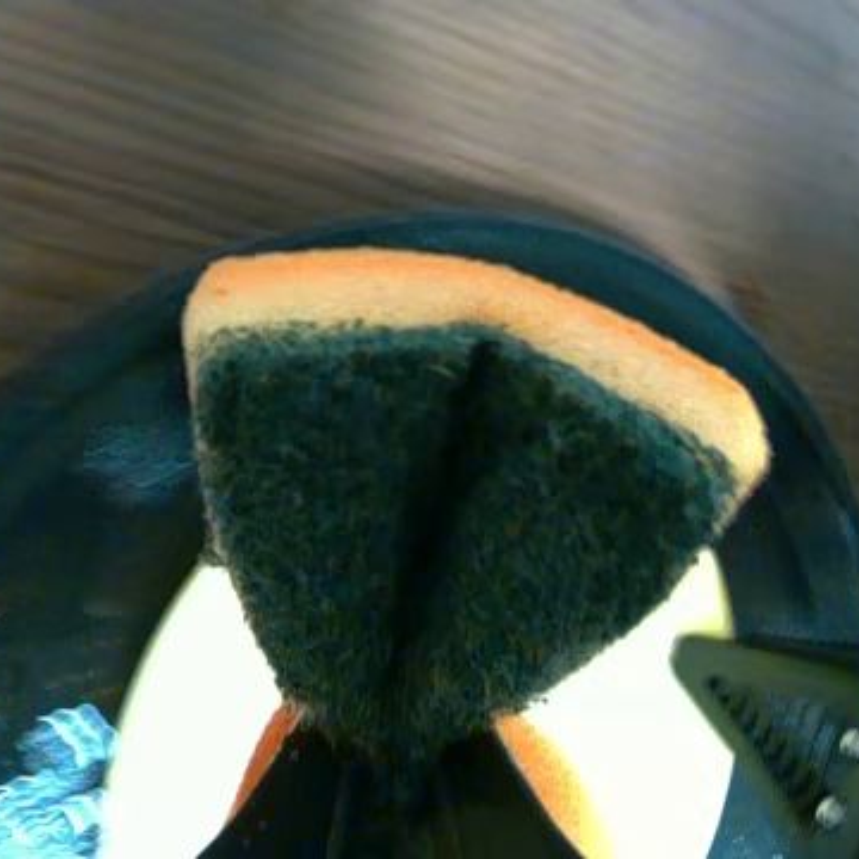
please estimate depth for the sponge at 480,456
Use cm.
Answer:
Approx. 7 centimeters
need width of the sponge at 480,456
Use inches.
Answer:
Approx. 2 inches
